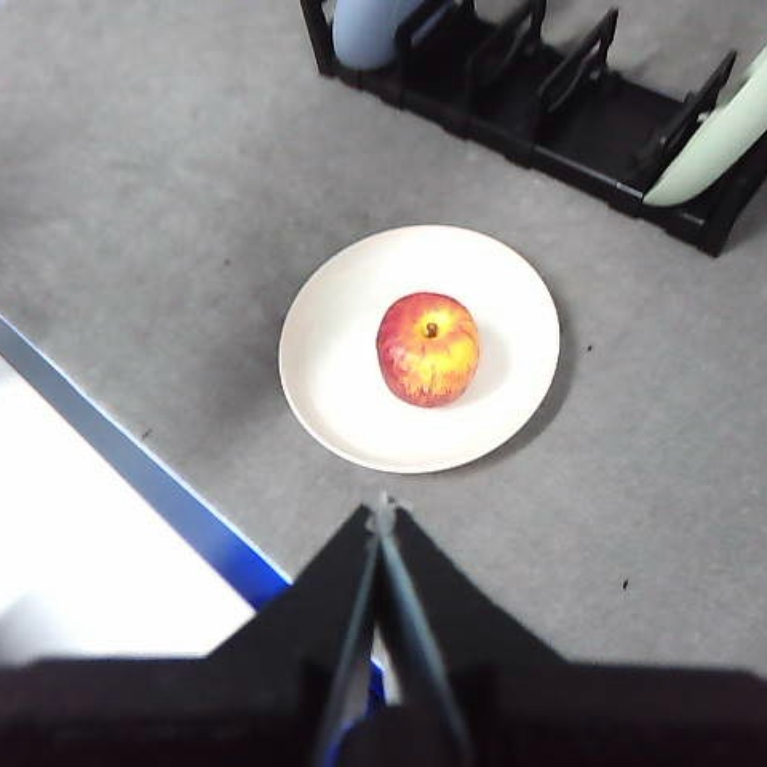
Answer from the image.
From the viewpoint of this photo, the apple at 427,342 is 18.0 inches away.
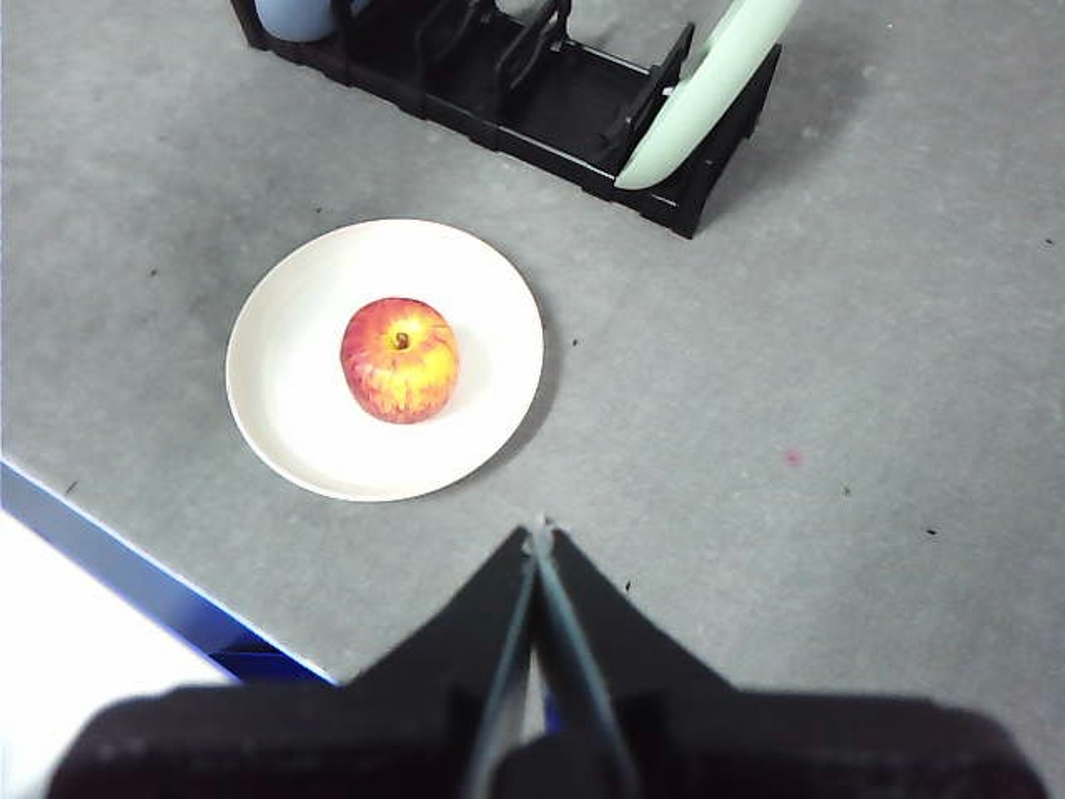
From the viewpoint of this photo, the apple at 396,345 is 17.2 inches away.
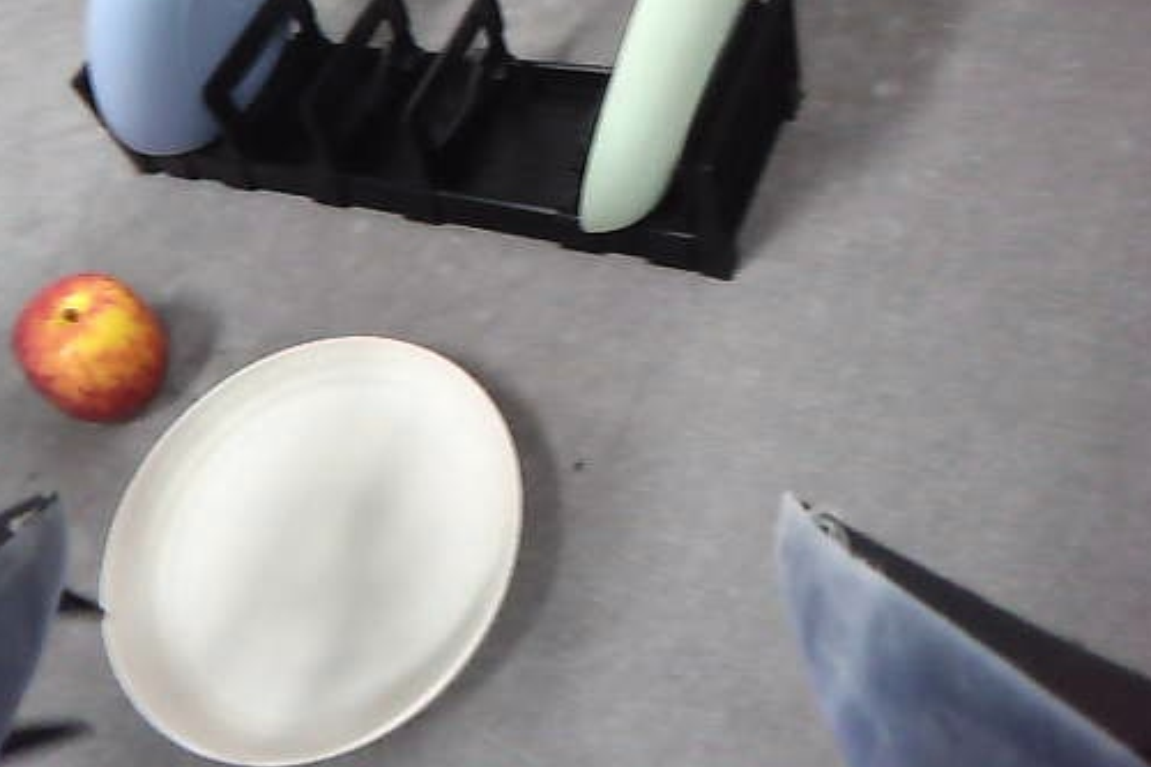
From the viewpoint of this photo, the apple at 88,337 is 20.6 inches away.
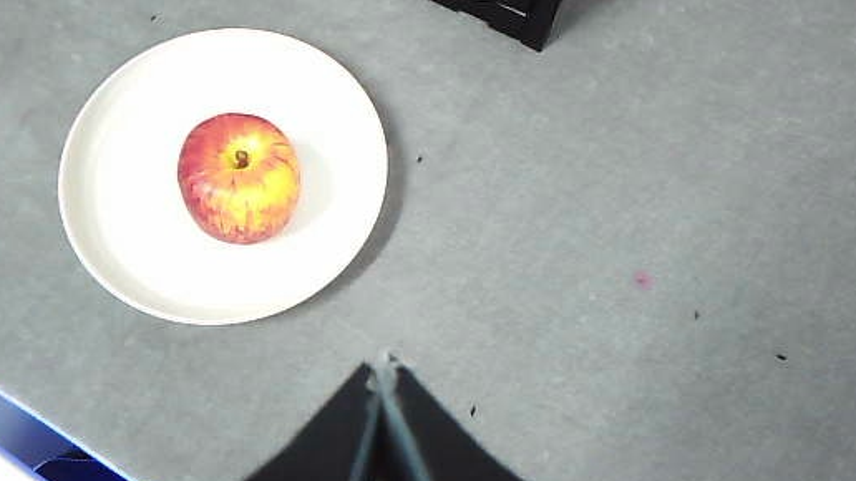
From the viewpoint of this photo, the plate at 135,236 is 18.1 inches away.
